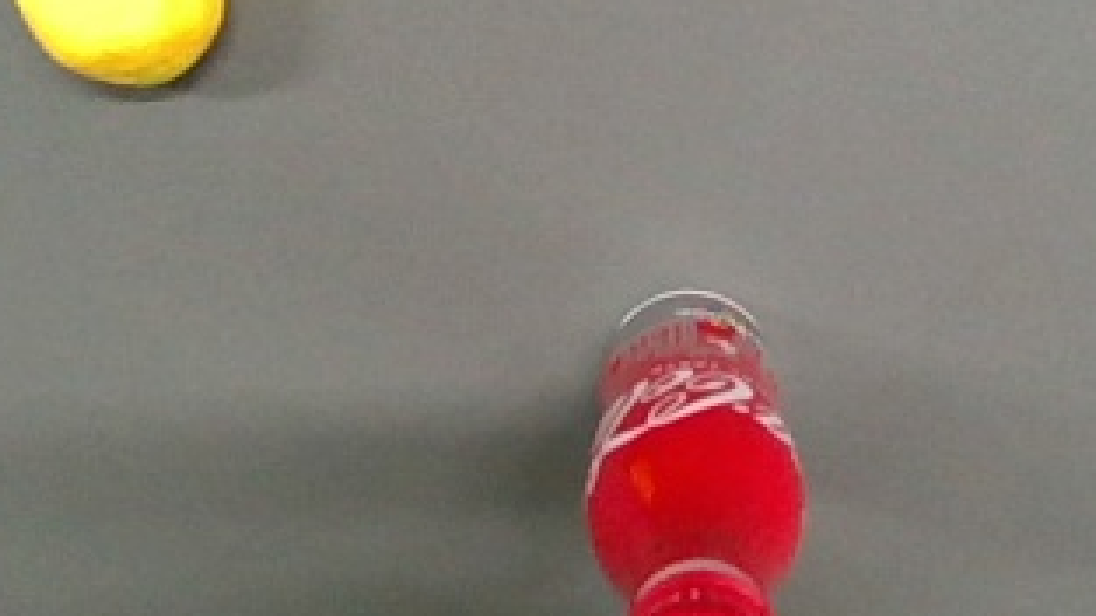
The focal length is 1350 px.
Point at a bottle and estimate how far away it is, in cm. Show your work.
Position in the image: (691, 474)
Edges: (590, 516), (803, 516)
Size in the image = 803 − 590 = 213 px
Real size ≈ 4.7 cm
Depth = focal length × real size / size in the image = 1350 × 4.7 / 213 = 29.8 cm
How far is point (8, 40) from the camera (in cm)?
38.9
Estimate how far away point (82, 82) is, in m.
0.392
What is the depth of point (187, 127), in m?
0.396
